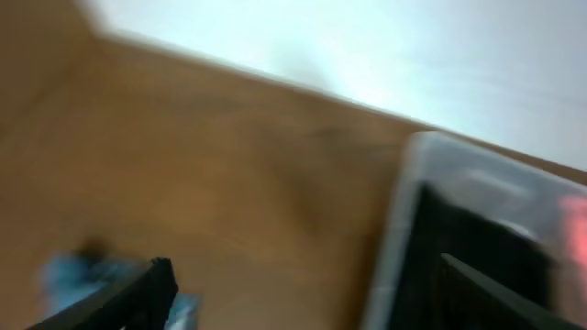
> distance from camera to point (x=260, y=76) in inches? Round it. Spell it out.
Twenty-four inches
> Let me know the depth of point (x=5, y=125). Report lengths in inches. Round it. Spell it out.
Twenty inches
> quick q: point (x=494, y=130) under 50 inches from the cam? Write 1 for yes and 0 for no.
1
